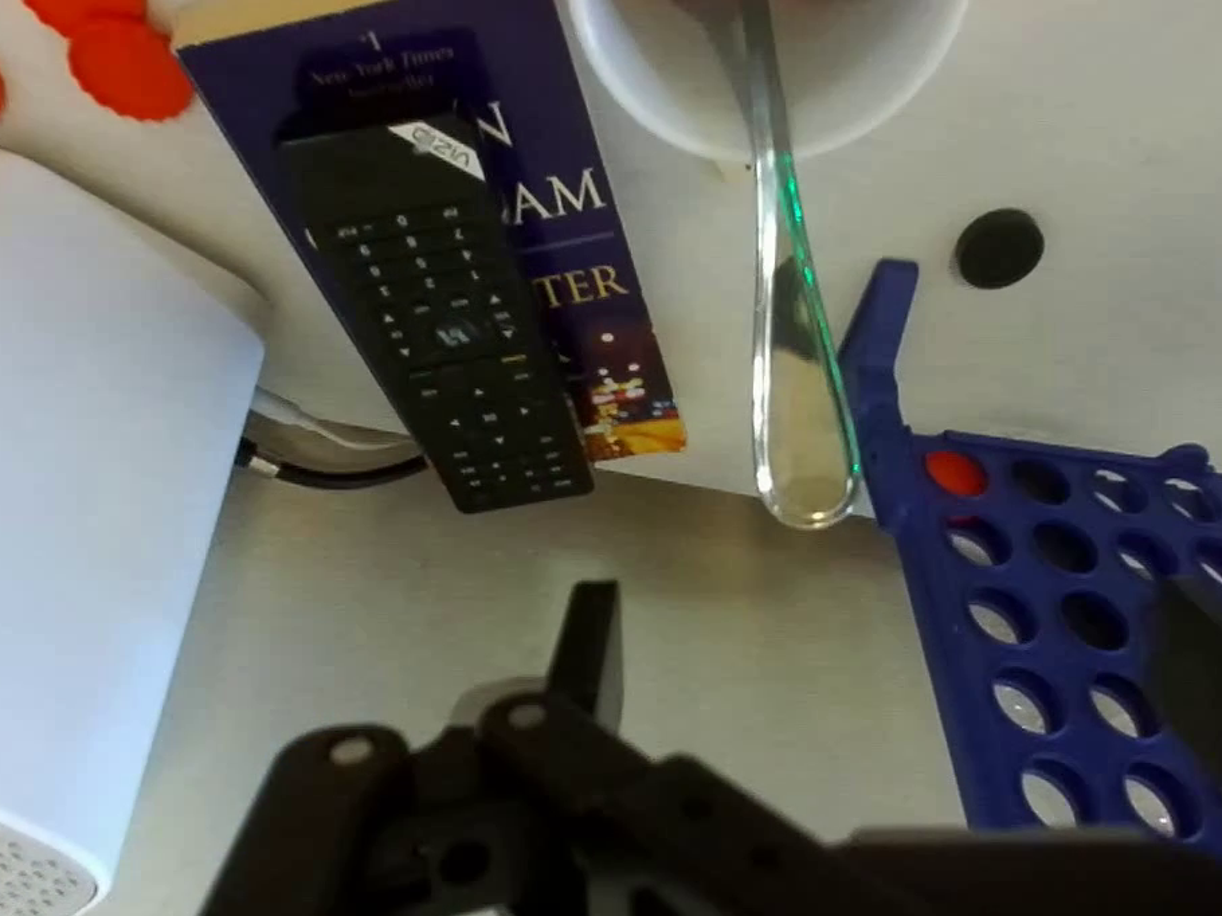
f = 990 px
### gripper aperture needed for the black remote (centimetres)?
around 5.9 centimeters

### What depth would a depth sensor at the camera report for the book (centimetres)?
around 26.7 centimeters

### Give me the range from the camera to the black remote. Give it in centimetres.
around 27.2 centimeters

